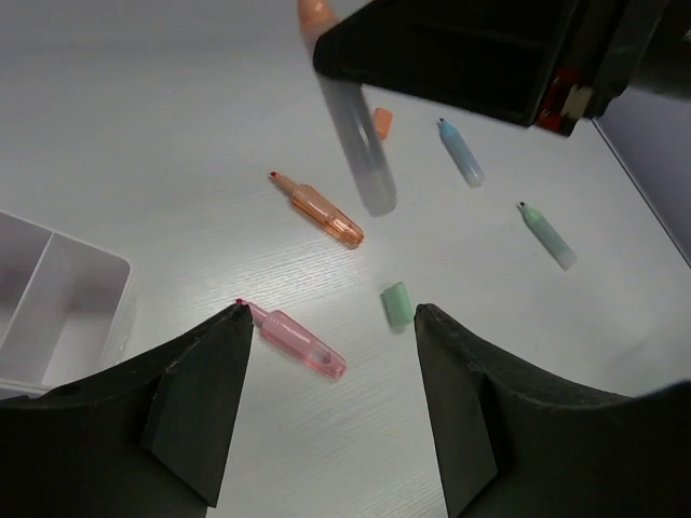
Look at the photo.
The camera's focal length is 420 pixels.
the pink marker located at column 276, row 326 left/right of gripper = left
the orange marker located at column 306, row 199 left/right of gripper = left
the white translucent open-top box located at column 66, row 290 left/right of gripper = left
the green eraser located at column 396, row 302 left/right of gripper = right
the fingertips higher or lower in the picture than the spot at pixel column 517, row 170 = lower
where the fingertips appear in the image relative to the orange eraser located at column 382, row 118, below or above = below
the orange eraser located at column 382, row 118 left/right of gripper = right
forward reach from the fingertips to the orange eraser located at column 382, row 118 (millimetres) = 384
